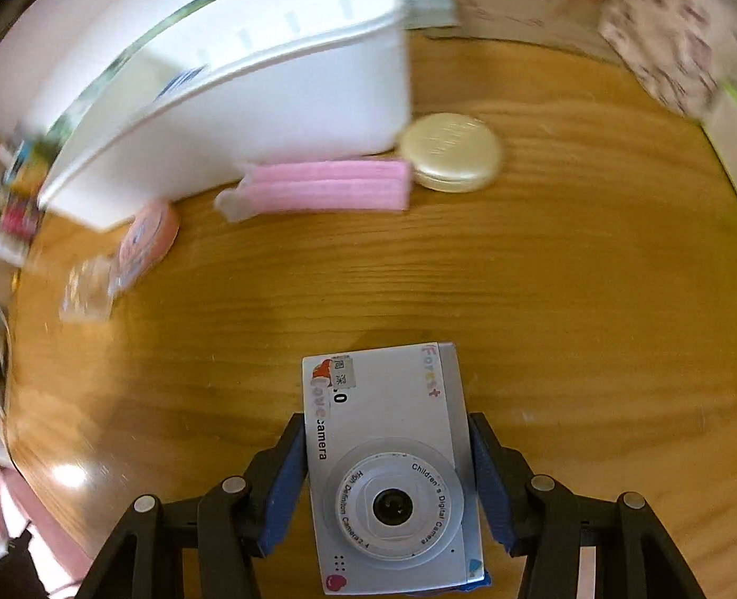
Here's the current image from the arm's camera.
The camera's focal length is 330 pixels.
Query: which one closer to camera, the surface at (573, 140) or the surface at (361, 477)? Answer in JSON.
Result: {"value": "surface at (361, 477)"}
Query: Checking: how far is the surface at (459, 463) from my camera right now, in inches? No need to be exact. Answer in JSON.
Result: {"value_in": 4}
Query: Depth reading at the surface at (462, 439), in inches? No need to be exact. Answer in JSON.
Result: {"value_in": 4}
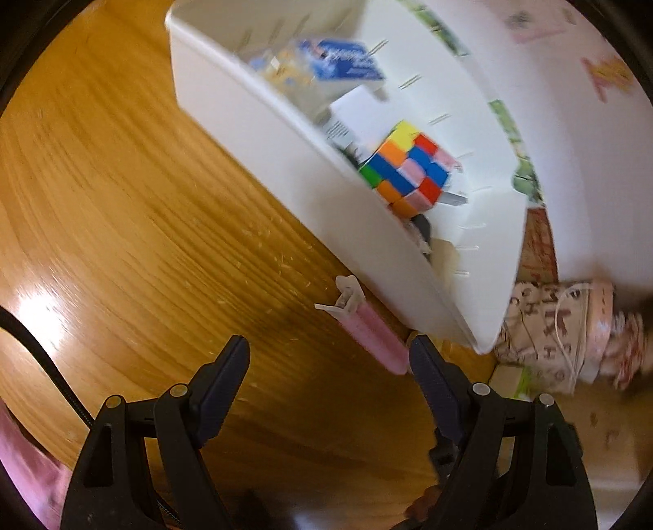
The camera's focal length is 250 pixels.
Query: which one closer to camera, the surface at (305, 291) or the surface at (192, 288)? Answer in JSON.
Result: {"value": "surface at (192, 288)"}
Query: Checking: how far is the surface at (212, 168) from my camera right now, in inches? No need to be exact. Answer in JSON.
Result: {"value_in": 6}
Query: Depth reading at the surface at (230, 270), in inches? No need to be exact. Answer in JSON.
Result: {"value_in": 6}
